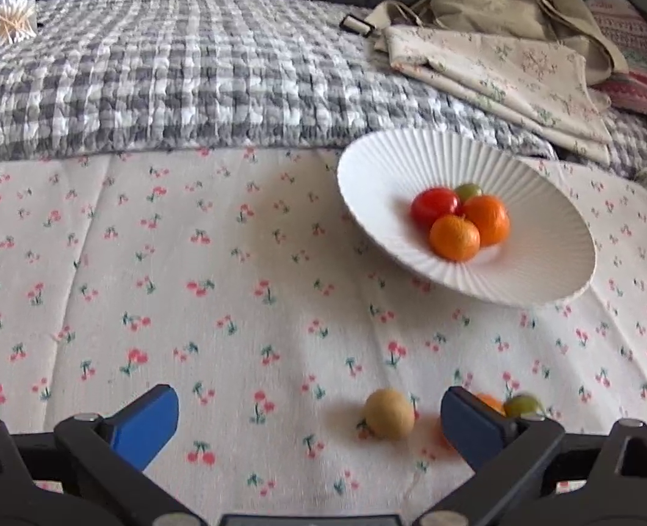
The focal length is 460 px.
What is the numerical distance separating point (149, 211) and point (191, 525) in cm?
30.8

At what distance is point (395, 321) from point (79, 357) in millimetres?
197

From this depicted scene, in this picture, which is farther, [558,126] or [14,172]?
[558,126]

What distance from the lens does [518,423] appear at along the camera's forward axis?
0.094 m

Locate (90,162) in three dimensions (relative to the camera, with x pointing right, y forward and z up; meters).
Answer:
(-0.209, 0.366, 0.093)

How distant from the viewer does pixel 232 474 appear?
0.202m

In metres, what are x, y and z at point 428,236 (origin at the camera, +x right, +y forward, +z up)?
(0.081, 0.343, 0.020)

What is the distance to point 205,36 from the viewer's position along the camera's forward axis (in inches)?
18.08

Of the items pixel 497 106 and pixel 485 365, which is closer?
pixel 485 365

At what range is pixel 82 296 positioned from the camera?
0.264 meters

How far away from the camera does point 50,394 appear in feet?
0.696

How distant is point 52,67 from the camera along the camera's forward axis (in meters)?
0.368

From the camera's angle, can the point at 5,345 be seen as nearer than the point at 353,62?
Yes

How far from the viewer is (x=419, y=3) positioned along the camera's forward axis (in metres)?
0.755

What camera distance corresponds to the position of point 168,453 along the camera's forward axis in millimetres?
204

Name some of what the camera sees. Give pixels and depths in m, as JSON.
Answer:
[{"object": "toothpick box", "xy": [11, 13], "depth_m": 0.419}, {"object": "white ribbed bowl", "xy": [548, 265], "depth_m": 0.322}, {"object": "tan fruit", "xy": [389, 413], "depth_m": 0.220}, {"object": "green fruit", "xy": [470, 192], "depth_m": 0.364}, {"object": "checked quilt", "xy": [169, 69], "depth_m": 0.397}, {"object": "red tomato", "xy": [433, 205], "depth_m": 0.340}]

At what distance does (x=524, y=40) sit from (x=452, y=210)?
0.442 m

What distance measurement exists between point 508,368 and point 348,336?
0.109 metres
